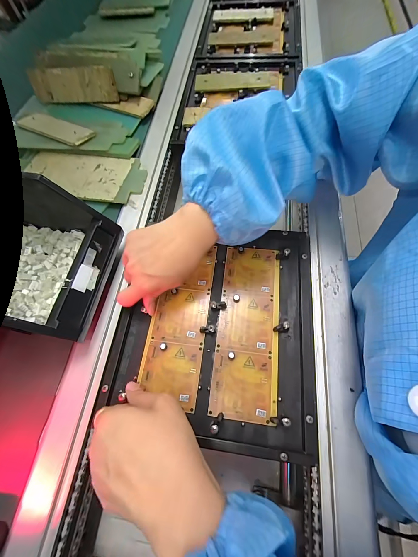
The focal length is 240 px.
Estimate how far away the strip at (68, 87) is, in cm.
45.6
